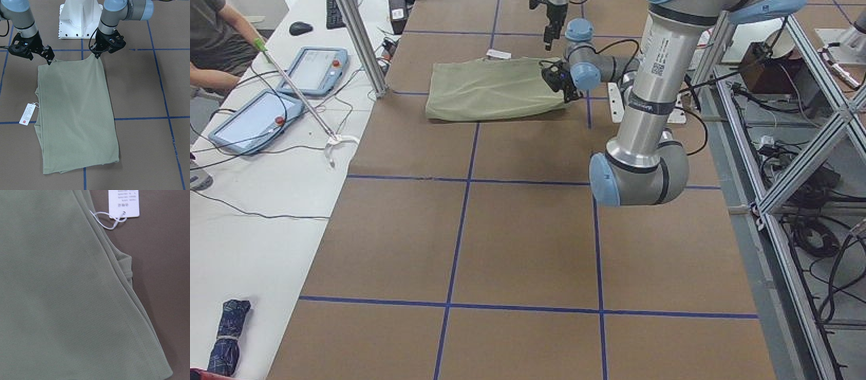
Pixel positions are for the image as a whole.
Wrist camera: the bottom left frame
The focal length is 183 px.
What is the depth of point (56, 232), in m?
0.247
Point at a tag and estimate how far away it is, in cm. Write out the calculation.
Position in the image: (124, 202)
Edges: (108, 204), (138, 203)
Size in pixels = √((138 - 108)² + (204 - 203)²) = 30 px
Real size ≈ 4.1 cm
Distance from the camera = focal length × real size / size in pixels = 183 × 4.1 / 30 = 25.0 cm
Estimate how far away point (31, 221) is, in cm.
25.2
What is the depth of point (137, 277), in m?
0.240
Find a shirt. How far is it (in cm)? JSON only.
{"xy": [49, 289], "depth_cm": 24.5}
